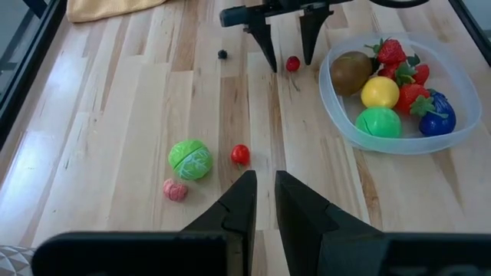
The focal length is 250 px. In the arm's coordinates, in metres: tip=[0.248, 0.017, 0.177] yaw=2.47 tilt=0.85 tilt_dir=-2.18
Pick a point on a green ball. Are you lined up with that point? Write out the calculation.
Green ball: pixel (189, 159)
Where the gripper would land, going straight down: (271, 238)
Error right in the picture ≈ -0.087 m
Error up in the picture ≈ 0.079 m
Picture right, in the arm's axes = (cos(yaw), sin(yaw)) = (cos(2.47), sin(2.47)) = (-0.783, 0.622)
Picture up, in the arm's axes = (-sin(yaw), cos(yaw)) = (-0.622, -0.783)
Move = error right × picture right + error up × picture up = -0.087 × (-0.783, 0.622) + 0.079 × (-0.622, -0.783) = (0.019, -0.116) m
New position = tip + move = (0.248, 0.017) + (0.019, -0.116) = (0.267, -0.099) m
Distance to move = √(0.019² + (-0.116)²) = 0.118 m
Lined up (within 0.02 m)? 0.118 ≥ 0.02, so no
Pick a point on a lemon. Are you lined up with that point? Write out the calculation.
Lemon: pixel (380, 90)
Where the gripper would land, going straight down: (271, 238)
Error right in the picture ≈ 0.145 m
Error up in the picture ≈ 0.166 m
Picture right, in the arm's axes = (cos(yaw), sin(yaw)) = (cos(2.47), sin(2.47)) = (-0.783, 0.622)
Picture up, in the arm's axes = (-sin(yaw), cos(yaw)) = (-0.622, -0.783)
Move = error right × picture right + error up × picture up = 0.145 × (-0.783, 0.622) + 0.166 × (-0.622, -0.783) = (-0.217, -0.040) m
New position = tip + move = (0.248, 0.017) + (-0.217, -0.040) = (0.031, -0.023) m
Distance to move = √((-0.217)² + (-0.040)²) = 0.221 m
Lined up (within 0.02 m)? 0.221 ≥ 0.02, so no
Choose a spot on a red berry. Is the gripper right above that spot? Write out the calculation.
Red berry: pixel (239, 154)
Where the gripper would land, going straight down: (271, 238)
Error right in the picture ≈ -0.033 m
Error up in the picture ≈ 0.094 m
Picture right, in the arm's axes = (cos(yaw), sin(yaw)) = (cos(2.47), sin(2.47)) = (-0.783, 0.622)
Picture up, in the arm's axes = (-sin(yaw), cos(yaw)) = (-0.622, -0.783)
Move = error right × picture right + error up × picture up = -0.033 × (-0.783, 0.622) + 0.094 × (-0.622, -0.783) = (-0.033, -0.094) m
New position = tip + move = (0.248, 0.017) + (-0.033, -0.094) = (0.215, -0.077) m
Distance to move = √((-0.033)² + (-0.094)²) = 0.100 m
Lined up (within 0.02 m)? 0.100 ≥ 0.02, so no
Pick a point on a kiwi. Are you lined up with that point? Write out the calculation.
Kiwi: pixel (352, 70)
Where the gripper would land, going straight down: (271, 238)
Error right in the picture ≈ 0.113 m
Error up in the picture ≈ 0.192 m
Picture right, in the arm's axes = (cos(yaw), sin(yaw)) = (cos(2.47), sin(2.47)) = (-0.783, 0.622)
Picture up, in the arm's axes = (-sin(yaw), cos(yaw)) = (-0.622, -0.783)
Move = error right × picture right + error up × picture up = 0.113 × (-0.783, 0.622) + 0.192 × (-0.622, -0.783) = (-0.208, -0.080) m
New position = tip + move = (0.248, 0.017) + (-0.208, -0.080) = (0.040, -0.063) m
Distance to move = √((-0.208)² + (-0.080)²) = 0.223 m
Lined up (within 0.02 m)? 0.223 ≥ 0.02, so no
